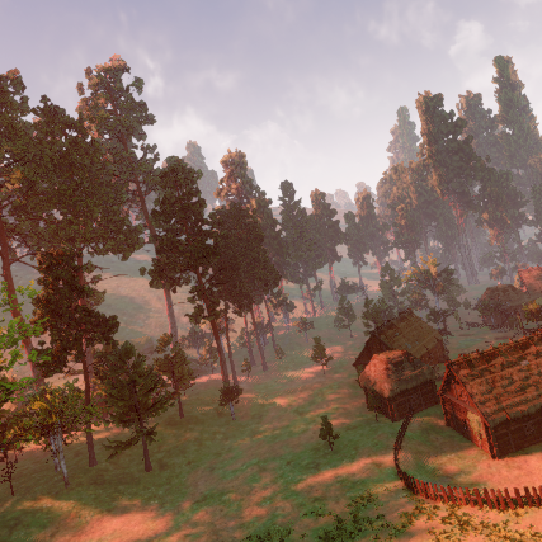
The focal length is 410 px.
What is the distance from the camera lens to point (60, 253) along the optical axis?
46065 millimetres

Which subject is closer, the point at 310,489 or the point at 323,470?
the point at 310,489

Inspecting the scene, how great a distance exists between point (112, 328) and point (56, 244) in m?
27.8

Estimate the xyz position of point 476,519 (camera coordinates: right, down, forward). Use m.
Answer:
(13.23, 15.70, 26.44)

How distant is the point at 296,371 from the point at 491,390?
40412 mm

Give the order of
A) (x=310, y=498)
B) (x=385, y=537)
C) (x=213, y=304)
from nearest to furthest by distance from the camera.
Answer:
(x=385, y=537)
(x=310, y=498)
(x=213, y=304)

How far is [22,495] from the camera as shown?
1801 inches

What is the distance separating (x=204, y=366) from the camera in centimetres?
8087

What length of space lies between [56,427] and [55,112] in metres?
45.9

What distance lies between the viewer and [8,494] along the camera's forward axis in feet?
155

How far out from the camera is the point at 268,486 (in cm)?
4022

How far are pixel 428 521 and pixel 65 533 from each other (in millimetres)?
31247

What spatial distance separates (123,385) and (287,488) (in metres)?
19.9

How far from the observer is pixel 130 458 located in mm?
50830

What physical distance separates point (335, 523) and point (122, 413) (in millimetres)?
26859

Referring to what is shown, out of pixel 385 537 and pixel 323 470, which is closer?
pixel 385 537

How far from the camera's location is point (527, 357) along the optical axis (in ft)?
128

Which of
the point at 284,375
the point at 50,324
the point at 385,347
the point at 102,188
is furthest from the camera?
the point at 284,375

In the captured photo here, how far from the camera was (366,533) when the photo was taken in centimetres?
2984

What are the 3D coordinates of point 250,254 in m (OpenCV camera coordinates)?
(-3.26, -3.25, 72.65)

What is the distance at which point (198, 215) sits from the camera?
207 ft

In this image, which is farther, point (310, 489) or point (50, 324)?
point (50, 324)

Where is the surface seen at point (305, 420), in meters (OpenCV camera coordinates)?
(4.52, 18.12, 51.97)
